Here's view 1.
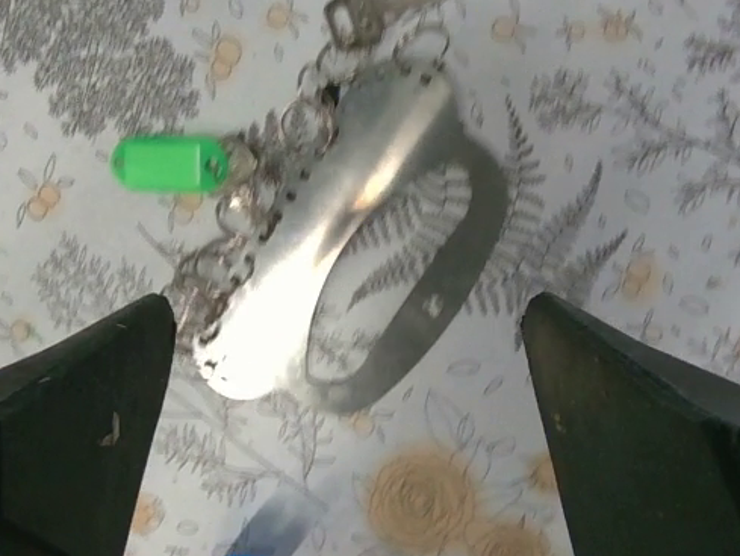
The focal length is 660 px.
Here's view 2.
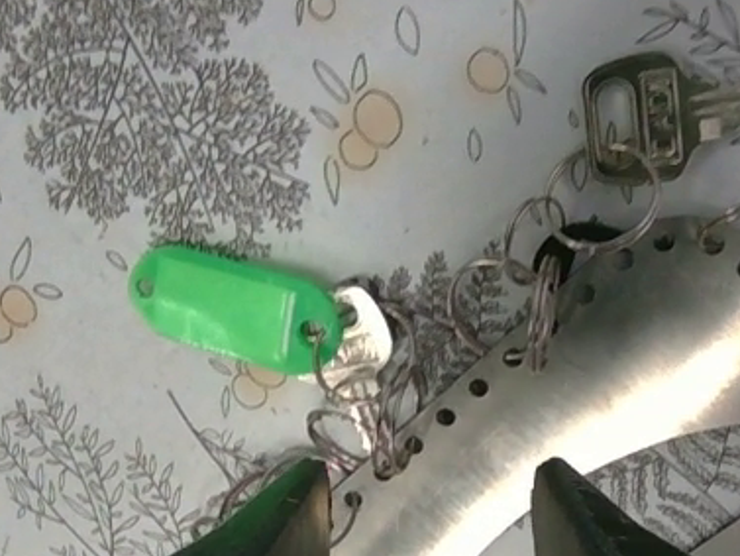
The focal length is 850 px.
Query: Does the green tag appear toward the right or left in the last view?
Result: left
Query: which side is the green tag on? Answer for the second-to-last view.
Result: left
